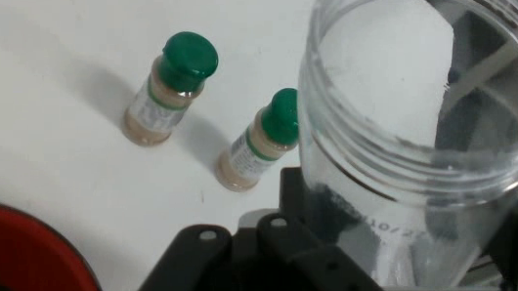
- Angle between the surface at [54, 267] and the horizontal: 68°
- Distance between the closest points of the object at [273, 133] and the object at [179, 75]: 43 mm
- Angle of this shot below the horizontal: 50°
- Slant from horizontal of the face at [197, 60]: 3°
